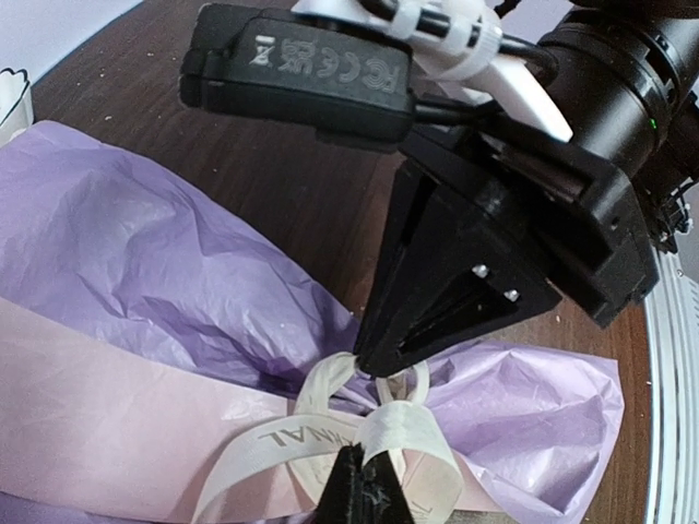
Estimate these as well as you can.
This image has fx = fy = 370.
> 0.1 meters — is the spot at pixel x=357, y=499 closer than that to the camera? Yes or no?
Yes
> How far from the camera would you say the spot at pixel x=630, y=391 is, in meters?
0.239 meters
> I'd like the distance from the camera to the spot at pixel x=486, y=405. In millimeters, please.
163 millimeters
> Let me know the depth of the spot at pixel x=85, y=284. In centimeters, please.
12.3 centimeters
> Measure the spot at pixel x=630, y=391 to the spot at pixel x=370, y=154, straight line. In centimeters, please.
29.8 centimeters
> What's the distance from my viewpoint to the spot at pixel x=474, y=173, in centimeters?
9.7 centimeters
